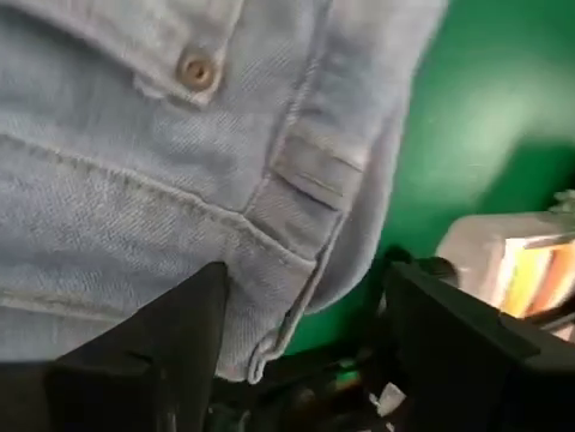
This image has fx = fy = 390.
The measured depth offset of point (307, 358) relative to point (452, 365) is 0.163 m.
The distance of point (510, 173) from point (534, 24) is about 0.104 m.
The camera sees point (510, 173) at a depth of 0.303 m.
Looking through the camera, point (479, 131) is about 0.265 m away.
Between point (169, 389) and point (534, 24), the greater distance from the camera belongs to point (534, 24).
